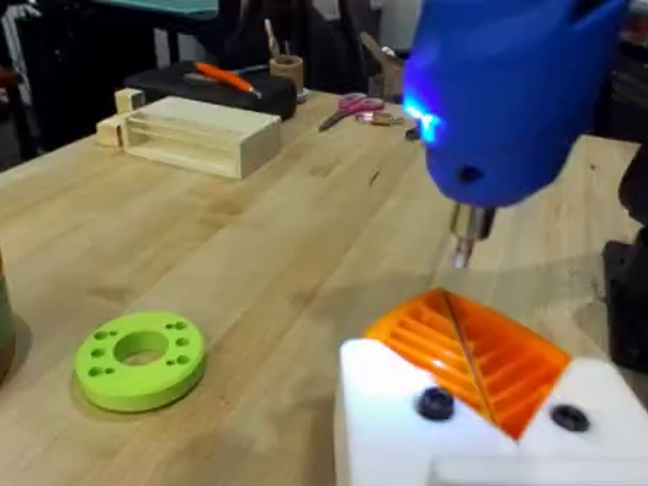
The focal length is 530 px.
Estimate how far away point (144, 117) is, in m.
0.71
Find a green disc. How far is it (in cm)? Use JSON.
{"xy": [140, 354], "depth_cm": 39.5}
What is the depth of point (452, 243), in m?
0.56
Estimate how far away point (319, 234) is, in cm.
56.5
